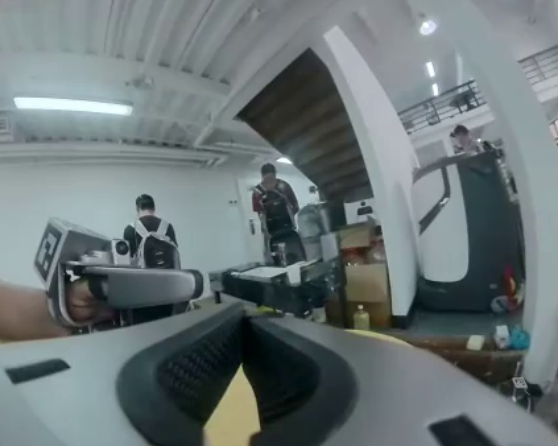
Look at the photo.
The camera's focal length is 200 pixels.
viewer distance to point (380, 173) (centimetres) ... 128
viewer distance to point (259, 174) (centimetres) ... 433
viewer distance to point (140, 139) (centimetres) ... 244
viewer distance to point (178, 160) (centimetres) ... 295
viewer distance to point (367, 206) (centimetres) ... 202
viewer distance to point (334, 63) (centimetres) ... 132
